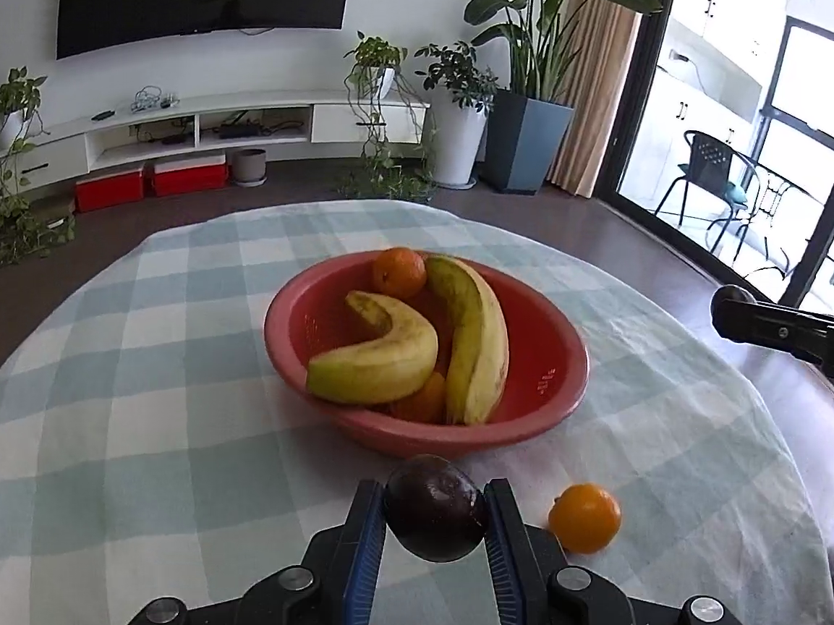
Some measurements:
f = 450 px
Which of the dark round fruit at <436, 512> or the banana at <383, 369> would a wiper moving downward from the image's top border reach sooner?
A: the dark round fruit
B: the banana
B: the banana

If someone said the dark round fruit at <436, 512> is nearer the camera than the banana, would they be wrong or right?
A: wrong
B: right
B: right

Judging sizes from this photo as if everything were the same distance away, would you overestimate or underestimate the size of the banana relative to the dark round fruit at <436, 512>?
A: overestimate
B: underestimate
B: underestimate

